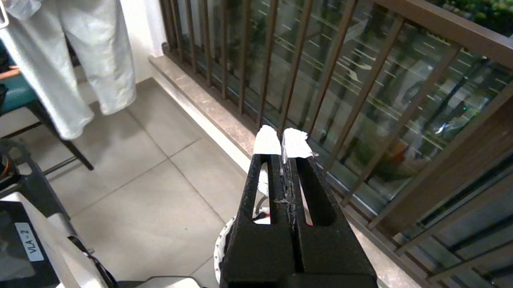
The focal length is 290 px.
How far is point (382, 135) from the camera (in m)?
0.861
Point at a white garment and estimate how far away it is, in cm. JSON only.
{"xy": [80, 12], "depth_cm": 91.1}
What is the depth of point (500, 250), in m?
0.732
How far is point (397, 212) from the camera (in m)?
0.964
